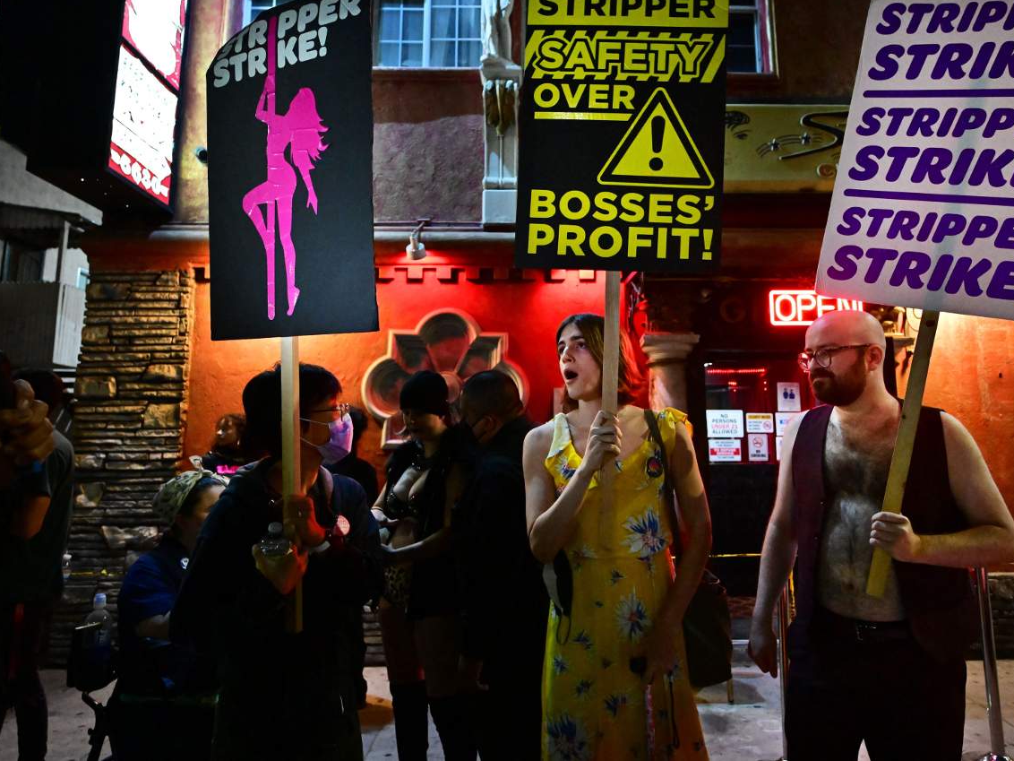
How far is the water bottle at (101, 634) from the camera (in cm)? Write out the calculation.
Opposite edges: (94, 595), (109, 663)
Physical size ≈ 29.0 cm
Size in pixels = √((109 − 94)² + (663 − 595)²) = 70 px
Focal length ≈ 690 px
Distance from the camera = focal length × physical size ÷ size in pixels = 690 × 29.0 ÷ 70 = 285.9 cm
